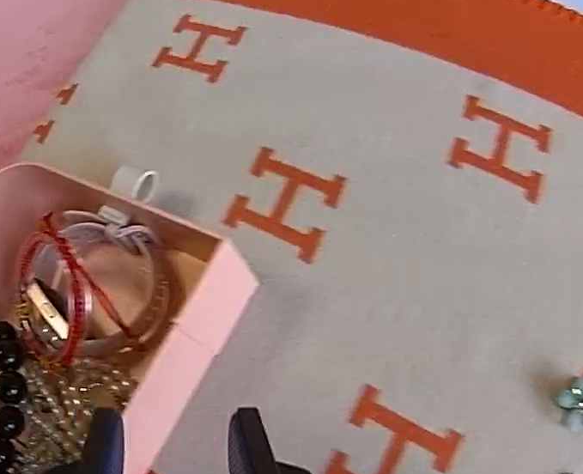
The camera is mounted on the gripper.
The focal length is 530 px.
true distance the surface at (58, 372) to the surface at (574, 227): 23.8 centimetres
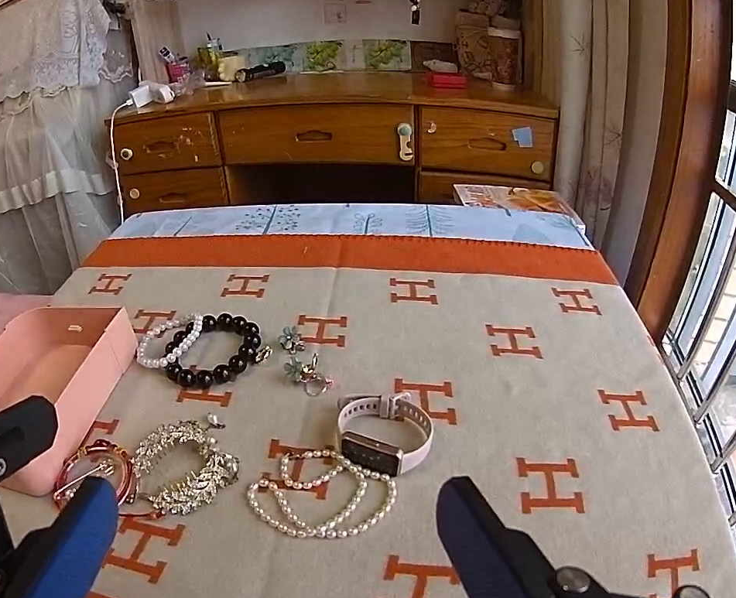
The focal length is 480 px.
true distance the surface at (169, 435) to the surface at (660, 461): 37.6 centimetres
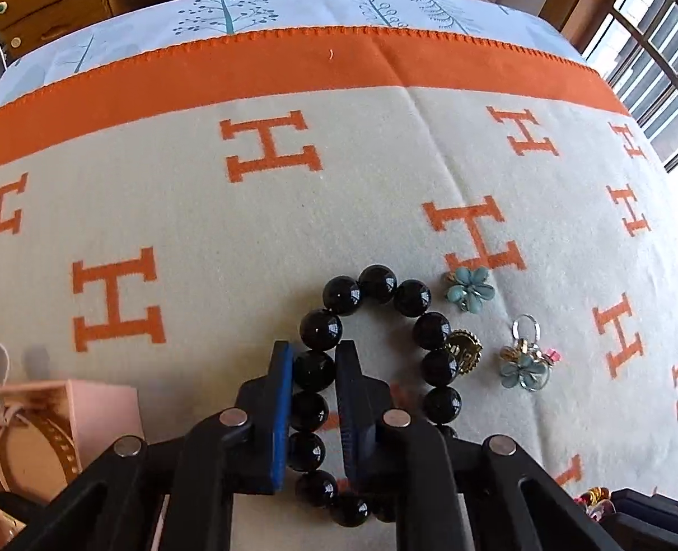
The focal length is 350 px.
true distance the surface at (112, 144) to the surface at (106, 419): 14.8 centimetres
